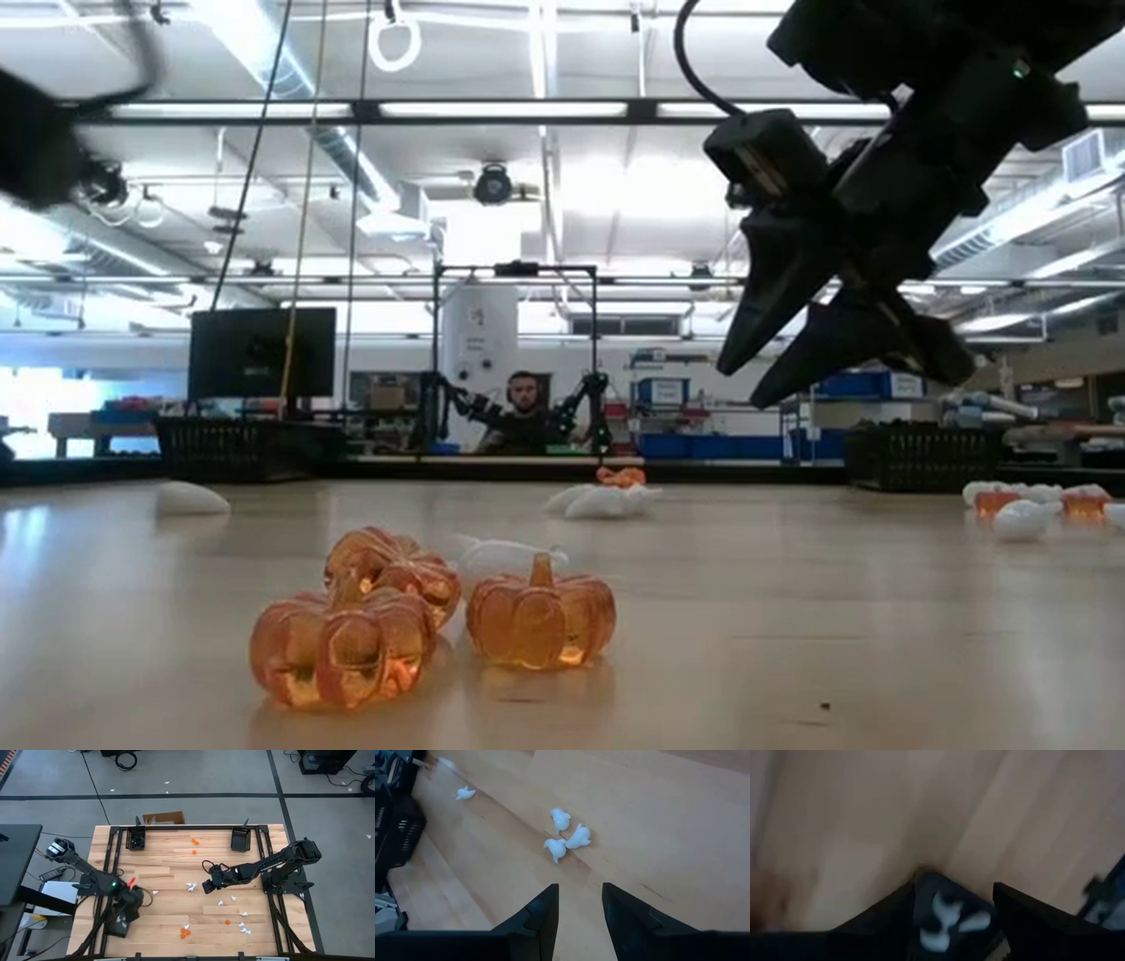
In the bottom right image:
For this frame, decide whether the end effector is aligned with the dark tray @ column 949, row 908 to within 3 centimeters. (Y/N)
N
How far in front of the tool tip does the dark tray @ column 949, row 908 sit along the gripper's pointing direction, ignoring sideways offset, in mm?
44 millimeters in the pointing direction.
